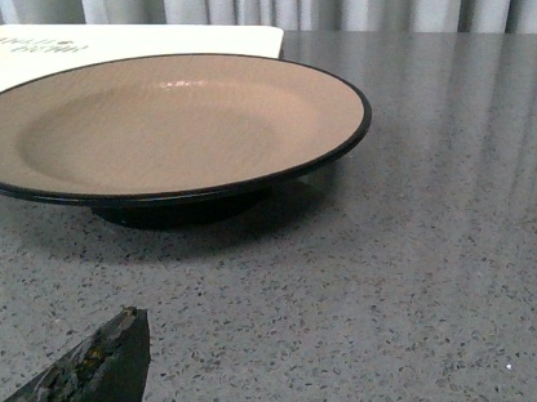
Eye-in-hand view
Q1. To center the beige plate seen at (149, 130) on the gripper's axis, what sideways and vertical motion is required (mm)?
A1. left by 109 mm, down by 54 mm

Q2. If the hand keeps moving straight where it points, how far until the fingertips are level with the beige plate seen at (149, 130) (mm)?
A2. approx. 238 mm

